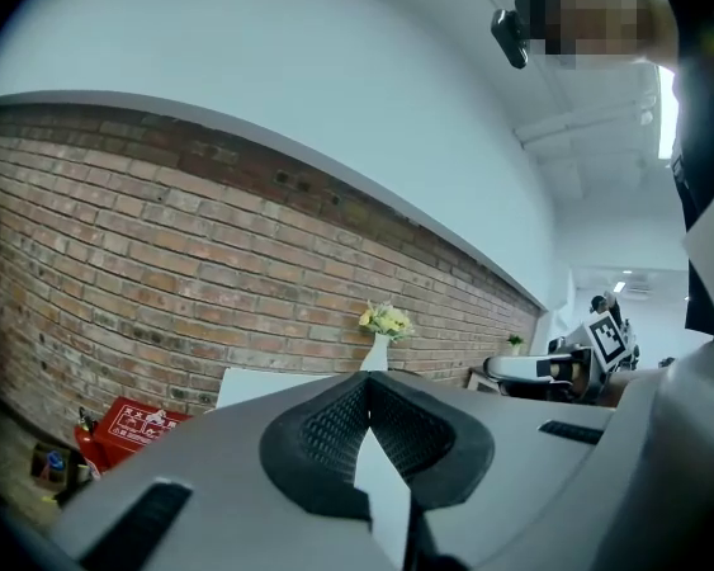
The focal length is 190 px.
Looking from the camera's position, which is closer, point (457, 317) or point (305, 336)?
point (305, 336)

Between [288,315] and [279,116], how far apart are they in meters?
0.58

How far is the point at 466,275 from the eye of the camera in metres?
1.00

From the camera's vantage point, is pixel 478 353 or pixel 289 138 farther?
pixel 478 353

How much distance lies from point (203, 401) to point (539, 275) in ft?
8.34

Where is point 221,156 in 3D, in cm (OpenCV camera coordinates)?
(-41.2, -38.3, 44.2)

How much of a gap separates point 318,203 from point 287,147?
0.658 feet

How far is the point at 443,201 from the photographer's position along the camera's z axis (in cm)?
68.1

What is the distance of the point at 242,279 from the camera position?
518 millimetres

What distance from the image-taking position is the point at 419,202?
0.62 m

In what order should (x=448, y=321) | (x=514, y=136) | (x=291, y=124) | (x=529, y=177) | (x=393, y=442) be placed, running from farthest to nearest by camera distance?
(x=529, y=177) → (x=514, y=136) → (x=448, y=321) → (x=291, y=124) → (x=393, y=442)

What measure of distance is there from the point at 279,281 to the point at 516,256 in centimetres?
145.1

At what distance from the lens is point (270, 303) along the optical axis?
1.843 ft

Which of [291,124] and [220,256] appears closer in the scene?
[291,124]

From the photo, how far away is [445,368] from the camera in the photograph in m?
1.00

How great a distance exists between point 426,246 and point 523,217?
1.06 metres

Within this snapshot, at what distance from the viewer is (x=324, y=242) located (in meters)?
0.62

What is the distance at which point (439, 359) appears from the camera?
0.96 meters

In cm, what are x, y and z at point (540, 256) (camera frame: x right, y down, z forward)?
(184.5, -27.7, 145.0)

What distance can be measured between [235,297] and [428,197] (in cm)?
72.9

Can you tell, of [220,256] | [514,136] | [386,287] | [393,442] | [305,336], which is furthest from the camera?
[514,136]

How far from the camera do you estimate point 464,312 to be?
3.391 feet

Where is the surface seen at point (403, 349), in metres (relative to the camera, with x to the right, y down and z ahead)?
(0.210, 0.290, 0.826)
